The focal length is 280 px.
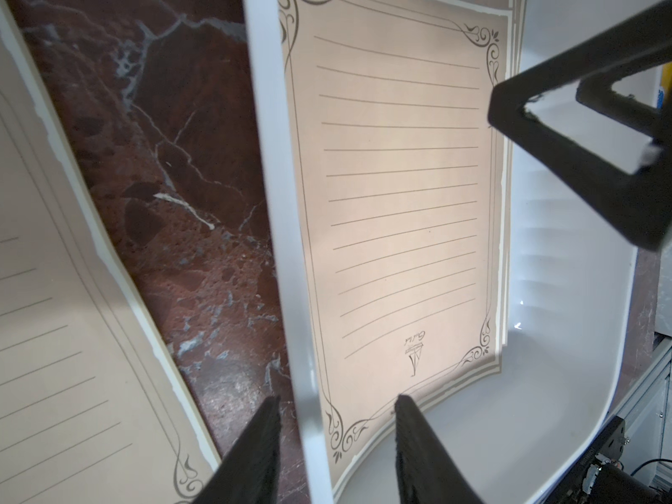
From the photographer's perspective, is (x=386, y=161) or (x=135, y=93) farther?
(x=386, y=161)

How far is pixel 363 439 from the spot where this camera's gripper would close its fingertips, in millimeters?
120

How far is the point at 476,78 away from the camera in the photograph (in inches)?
7.54

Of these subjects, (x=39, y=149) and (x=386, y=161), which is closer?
(x=39, y=149)

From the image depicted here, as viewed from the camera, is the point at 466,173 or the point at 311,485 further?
the point at 466,173

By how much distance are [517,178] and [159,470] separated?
29.5cm

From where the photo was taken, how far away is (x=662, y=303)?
0.506 metres

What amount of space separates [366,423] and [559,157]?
177 millimetres

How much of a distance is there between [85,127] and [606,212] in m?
0.191

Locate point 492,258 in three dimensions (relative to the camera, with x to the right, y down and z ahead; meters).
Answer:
(0.127, 0.005, 0.228)

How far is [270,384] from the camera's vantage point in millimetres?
161

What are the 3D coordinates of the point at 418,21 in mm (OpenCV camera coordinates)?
(48, -126, 164)

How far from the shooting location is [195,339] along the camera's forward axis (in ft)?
0.459

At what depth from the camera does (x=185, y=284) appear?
0.440 ft

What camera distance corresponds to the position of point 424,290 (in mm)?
199

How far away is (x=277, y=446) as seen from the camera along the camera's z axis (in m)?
0.090

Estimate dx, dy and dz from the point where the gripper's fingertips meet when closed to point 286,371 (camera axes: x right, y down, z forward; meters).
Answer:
(-0.030, 0.015, 0.070)

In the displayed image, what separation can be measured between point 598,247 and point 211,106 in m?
0.272

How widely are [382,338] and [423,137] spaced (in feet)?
0.410

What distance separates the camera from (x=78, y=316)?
117 mm

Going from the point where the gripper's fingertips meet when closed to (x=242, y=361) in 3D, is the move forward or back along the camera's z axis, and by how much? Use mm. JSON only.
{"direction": "forward", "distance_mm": 57}

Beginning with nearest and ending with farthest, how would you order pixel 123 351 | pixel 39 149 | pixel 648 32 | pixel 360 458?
pixel 648 32 < pixel 39 149 < pixel 123 351 < pixel 360 458

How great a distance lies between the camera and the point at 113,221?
0.388ft

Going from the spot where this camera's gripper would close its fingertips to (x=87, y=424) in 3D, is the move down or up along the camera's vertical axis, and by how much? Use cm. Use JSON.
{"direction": "down", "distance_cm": 2.1}

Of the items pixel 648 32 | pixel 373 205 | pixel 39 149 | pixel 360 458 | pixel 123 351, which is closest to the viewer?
pixel 648 32

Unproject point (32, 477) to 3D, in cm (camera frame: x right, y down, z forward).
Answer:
(-12.6, 8.8, 11.8)

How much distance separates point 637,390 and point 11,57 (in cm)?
76.6
